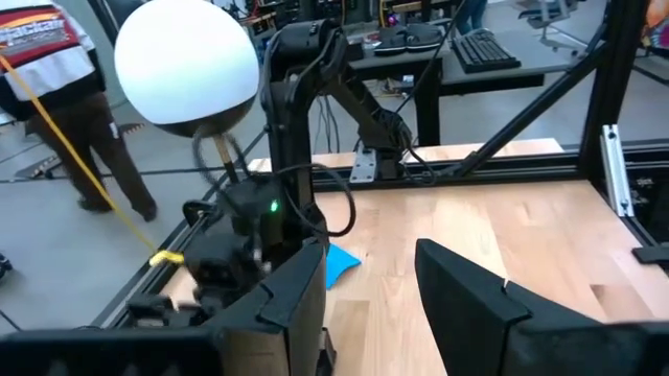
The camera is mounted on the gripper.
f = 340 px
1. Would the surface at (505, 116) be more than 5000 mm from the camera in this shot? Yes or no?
no
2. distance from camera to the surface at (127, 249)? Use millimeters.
2240
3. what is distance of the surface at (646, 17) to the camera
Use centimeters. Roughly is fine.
48
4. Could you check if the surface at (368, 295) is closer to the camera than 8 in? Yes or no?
no
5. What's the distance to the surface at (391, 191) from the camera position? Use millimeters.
689
